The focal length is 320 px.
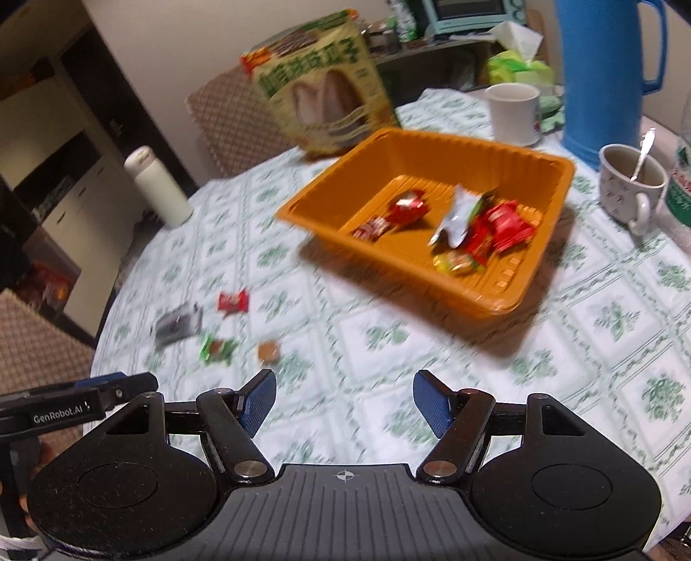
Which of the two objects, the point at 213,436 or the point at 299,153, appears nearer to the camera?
the point at 213,436

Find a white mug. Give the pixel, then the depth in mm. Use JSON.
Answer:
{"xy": [514, 112], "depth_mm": 351}

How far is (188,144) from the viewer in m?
1.241

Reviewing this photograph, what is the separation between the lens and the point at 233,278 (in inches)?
16.61

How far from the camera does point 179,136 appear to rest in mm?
1197

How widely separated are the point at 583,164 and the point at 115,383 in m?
0.576

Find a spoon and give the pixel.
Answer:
[645,149]

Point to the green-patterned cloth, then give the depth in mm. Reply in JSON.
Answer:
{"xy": [475, 376], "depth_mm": 239}

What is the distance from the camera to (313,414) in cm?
26.6

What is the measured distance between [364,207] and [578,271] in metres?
0.275

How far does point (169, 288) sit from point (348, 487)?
0.513 metres

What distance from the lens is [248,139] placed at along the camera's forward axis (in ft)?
3.598

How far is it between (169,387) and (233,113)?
1.070 m

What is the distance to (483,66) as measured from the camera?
0.915 m

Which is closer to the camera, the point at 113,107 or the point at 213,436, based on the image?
the point at 213,436

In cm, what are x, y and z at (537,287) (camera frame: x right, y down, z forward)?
(18.0, -1.0, 26.3)

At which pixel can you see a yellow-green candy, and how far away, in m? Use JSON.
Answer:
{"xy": [458, 263], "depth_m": 0.297}

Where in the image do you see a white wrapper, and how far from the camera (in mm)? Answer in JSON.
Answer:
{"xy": [458, 214], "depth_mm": 317}

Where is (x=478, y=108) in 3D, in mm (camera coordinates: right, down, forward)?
(258, -366, 505)

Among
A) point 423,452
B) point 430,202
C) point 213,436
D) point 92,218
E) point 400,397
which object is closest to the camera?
point 213,436

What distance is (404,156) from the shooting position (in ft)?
1.359

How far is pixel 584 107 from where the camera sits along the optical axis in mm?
281
